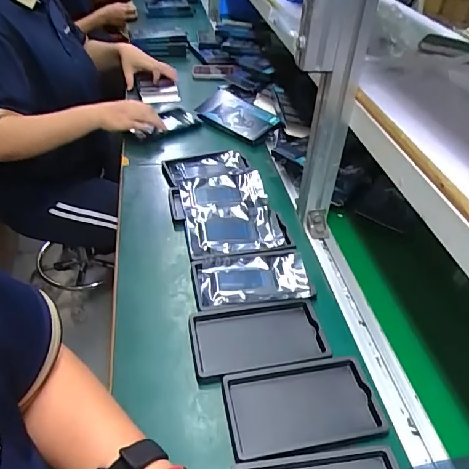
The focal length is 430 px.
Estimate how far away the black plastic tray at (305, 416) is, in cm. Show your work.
Edges: (228, 420), (373, 396)
Physical span ≈ 15.9 cm
Apparent span = √((373 - 228)² + (420 - 396)²) = 147 px
Distance from the camera = focal length × physical span / apparent span = 430 × 15.9 / 147 = 46.5 cm
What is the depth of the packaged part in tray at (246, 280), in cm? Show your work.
Edges: (193, 287), (307, 273)
Physical span ≈ 16.0 cm
Apparent span = √((307 - 193)² + (287 - 273)²) = 115 px
Distance from the camera = focal length × physical span / apparent span = 430 × 16.0 / 115 = 59.8 cm
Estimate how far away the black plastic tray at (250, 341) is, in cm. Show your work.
Edges: (192, 354), (319, 326)
Physical span ≈ 16.0 cm
Apparent span = √((319 - 192)² + (354 - 326)²) = 130 px
Distance from the camera = focal length × physical span / apparent span = 430 × 16.0 / 130 = 52.9 cm
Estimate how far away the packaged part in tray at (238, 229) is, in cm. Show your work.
Edges: (186, 238), (285, 226)
Physical span ≈ 15.7 cm
Apparent span = √((285 - 186)² + (238 - 226)²) = 100 px
Distance from the camera = focal length × physical span / apparent span = 430 × 15.7 / 100 = 67.5 cm
